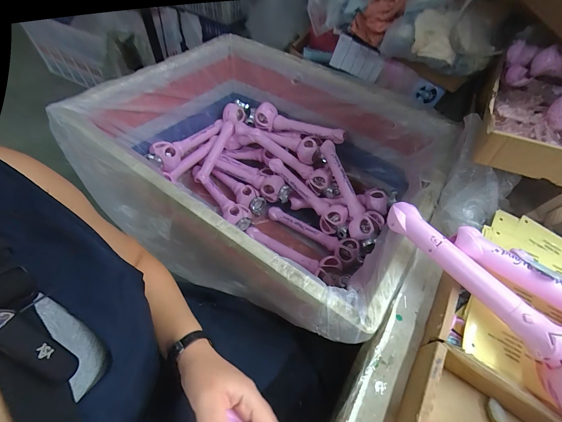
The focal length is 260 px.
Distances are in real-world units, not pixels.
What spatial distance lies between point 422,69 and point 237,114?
1.920 feet

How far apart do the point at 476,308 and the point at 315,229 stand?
532mm

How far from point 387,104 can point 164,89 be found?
0.626 meters

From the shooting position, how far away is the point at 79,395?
0.676 feet

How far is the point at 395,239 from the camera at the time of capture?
49.0 centimetres

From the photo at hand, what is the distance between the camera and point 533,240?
1.409ft

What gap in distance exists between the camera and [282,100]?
2.963 ft

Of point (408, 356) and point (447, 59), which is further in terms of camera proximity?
point (447, 59)

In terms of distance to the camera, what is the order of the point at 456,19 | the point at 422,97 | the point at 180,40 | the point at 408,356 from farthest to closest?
the point at 180,40
the point at 422,97
the point at 456,19
the point at 408,356

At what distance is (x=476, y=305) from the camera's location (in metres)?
0.387

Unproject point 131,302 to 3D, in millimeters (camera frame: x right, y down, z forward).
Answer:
(-140, 85, 247)

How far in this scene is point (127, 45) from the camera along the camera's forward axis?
1176 millimetres

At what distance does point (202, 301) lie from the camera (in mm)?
488

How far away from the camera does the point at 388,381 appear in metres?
0.363

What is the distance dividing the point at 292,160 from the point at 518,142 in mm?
615

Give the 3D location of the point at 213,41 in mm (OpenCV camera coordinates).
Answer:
(-202, -512, 798)

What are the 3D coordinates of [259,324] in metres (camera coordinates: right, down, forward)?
(-0.040, 0.207, 0.481)

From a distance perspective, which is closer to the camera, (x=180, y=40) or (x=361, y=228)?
(x=361, y=228)

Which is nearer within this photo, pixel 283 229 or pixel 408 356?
pixel 408 356

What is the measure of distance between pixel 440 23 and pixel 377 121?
0.245 meters

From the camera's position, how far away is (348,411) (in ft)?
1.104

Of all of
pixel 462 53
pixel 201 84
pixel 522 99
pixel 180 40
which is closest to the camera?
pixel 522 99

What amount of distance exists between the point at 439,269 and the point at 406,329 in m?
0.132
